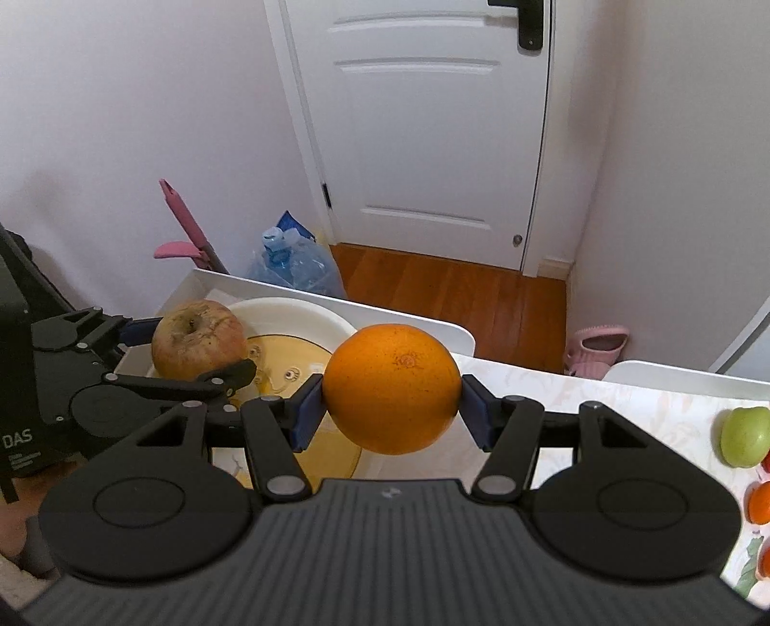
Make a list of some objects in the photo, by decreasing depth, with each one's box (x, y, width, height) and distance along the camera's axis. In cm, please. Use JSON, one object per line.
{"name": "white door", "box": [286, 0, 263, 269], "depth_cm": 98.0}
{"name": "clear plastic bag", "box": [245, 227, 102, 72], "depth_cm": 87.6}
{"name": "pink clog shoe", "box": [564, 326, 66, 54], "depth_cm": 57.5}
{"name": "pink handle", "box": [154, 241, 56, 28], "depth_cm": 47.5}
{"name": "pink handle", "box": [159, 179, 49, 69], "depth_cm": 39.7}
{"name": "white yellow plate", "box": [212, 298, 149, 192], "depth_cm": 28.4}

